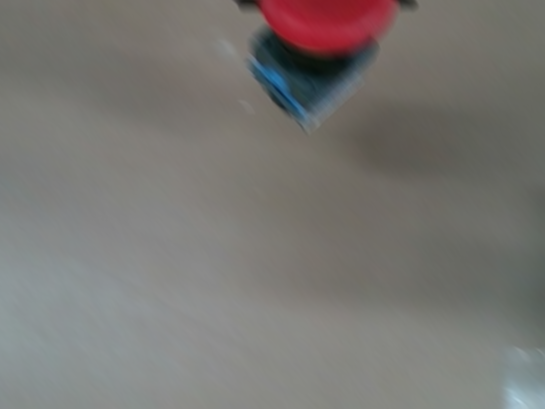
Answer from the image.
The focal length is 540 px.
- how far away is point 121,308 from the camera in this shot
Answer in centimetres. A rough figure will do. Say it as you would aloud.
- twenty-nine centimetres
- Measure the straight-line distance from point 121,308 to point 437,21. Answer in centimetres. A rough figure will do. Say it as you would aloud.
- twenty-five centimetres
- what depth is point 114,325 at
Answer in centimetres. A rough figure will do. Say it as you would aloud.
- twenty-eight centimetres
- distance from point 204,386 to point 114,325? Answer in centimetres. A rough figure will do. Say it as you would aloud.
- six centimetres
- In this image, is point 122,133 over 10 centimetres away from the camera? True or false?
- true
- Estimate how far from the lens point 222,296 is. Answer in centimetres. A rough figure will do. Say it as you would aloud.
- twenty-nine centimetres
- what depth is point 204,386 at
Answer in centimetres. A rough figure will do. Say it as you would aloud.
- twenty-eight centimetres
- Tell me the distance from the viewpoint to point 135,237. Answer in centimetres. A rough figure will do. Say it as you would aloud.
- twenty-nine centimetres
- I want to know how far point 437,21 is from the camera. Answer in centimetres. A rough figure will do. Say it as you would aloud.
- thirty-two centimetres
